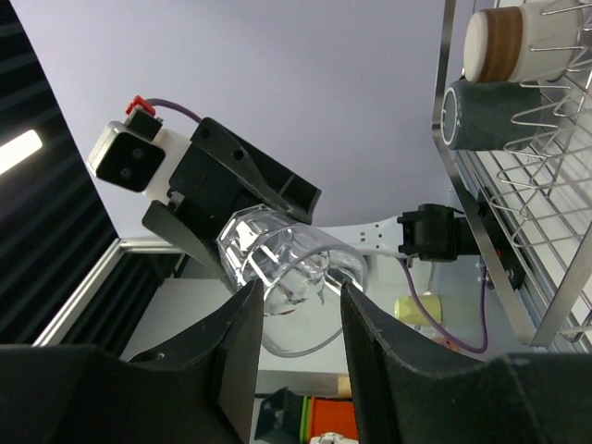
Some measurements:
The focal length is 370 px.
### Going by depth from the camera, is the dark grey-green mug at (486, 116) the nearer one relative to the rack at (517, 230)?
Yes.

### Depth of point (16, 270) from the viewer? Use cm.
About 202.9 cm.

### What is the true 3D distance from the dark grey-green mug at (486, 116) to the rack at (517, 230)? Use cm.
About 18.1 cm.

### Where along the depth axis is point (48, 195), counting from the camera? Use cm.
About 223.2 cm.

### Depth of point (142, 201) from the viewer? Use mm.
About 965 mm.

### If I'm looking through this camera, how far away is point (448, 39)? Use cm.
About 48.7 cm.

